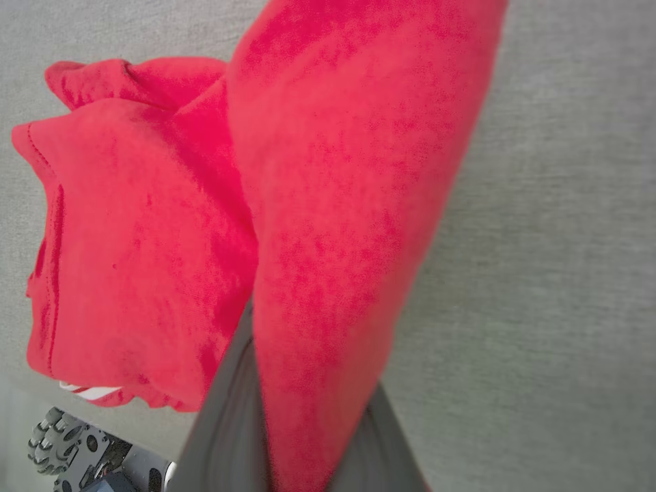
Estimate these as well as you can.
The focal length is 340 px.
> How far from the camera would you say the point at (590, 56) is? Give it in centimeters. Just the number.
11.5
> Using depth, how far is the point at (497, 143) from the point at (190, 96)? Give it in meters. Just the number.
0.126
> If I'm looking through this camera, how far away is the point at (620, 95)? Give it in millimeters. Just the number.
113
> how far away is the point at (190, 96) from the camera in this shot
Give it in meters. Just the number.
0.143
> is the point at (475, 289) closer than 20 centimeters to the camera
yes
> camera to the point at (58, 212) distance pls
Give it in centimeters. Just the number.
15.5
